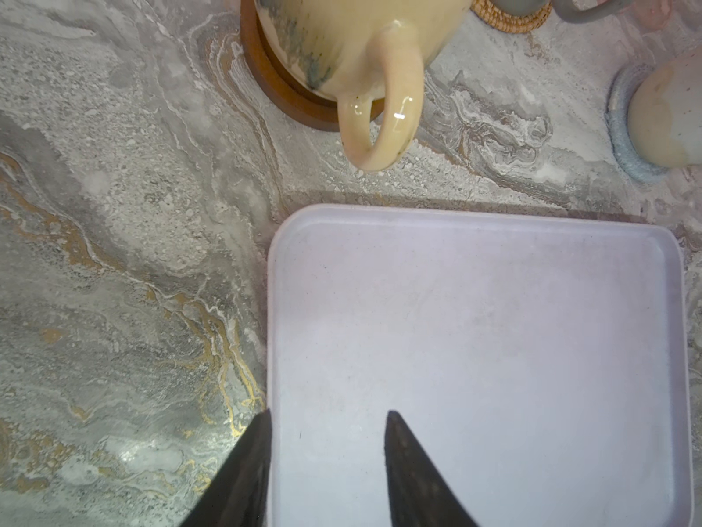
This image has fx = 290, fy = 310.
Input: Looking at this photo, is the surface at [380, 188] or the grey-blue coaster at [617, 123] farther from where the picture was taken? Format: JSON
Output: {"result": "grey-blue coaster at [617, 123]"}
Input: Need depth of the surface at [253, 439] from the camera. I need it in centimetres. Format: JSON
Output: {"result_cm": 8}
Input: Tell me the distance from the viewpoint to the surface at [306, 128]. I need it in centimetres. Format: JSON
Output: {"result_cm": 19}
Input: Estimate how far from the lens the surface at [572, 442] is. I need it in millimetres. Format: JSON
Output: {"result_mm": 260}
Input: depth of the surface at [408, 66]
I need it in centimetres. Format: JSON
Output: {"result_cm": 11}
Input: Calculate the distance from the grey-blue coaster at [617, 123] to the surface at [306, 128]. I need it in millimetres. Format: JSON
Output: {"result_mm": 293}
